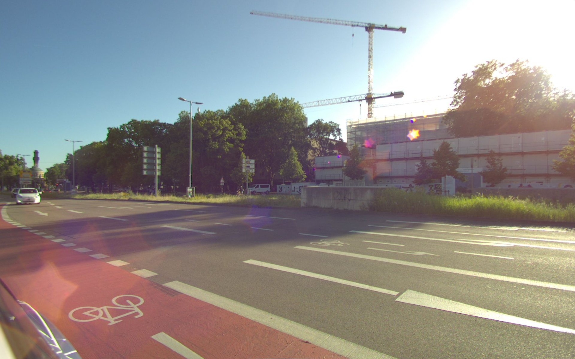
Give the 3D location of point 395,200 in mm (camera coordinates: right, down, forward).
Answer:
(4887, 931, 13021)

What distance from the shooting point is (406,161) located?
158ft

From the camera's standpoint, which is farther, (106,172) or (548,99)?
(106,172)

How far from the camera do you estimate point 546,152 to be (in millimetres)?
37656

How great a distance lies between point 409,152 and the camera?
48.1 metres

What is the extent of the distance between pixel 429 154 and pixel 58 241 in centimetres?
4816

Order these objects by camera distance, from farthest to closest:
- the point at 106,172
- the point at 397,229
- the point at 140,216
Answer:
the point at 106,172, the point at 140,216, the point at 397,229

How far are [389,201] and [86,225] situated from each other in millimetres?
11995

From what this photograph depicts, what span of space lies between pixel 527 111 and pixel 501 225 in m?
60.2

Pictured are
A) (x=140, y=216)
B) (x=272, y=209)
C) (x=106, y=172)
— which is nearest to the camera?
(x=140, y=216)

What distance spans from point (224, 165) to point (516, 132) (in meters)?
48.3

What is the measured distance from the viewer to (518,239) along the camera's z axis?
6878 mm

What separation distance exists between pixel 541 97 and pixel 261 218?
50776mm

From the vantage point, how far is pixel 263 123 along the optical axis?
3031 inches

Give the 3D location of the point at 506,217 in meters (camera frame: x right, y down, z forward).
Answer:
(7.56, 1.27, 10.12)

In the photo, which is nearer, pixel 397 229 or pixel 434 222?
pixel 397 229

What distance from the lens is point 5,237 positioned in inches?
326

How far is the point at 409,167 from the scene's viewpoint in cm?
4804

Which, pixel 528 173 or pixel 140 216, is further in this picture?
pixel 528 173

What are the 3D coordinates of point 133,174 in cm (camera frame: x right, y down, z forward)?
(-3904, -90, 7803)

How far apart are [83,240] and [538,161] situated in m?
48.7

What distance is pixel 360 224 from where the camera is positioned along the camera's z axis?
32.4 feet

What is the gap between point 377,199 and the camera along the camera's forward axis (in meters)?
13.8
